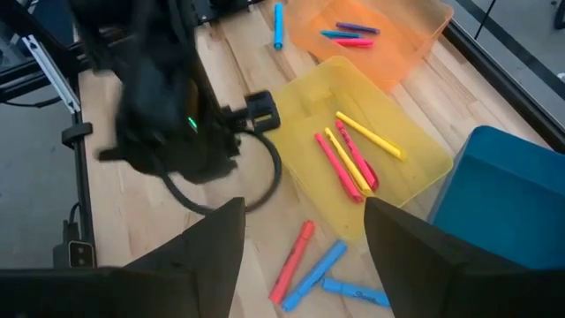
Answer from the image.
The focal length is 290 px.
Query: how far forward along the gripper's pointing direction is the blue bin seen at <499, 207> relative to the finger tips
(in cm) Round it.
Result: 27 centimetres
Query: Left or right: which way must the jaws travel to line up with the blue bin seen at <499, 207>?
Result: right
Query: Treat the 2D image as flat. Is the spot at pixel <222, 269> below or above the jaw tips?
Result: below
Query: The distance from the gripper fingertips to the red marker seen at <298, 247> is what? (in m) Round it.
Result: 0.32 metres
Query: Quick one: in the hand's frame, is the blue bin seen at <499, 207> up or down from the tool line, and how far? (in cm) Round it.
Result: down 15 centimetres
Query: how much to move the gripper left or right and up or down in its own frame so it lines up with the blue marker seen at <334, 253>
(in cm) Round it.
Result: right 6 centimetres; down 21 centimetres
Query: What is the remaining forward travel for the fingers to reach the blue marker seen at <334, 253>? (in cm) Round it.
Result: 23 centimetres
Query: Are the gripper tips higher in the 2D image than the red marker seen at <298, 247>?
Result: yes
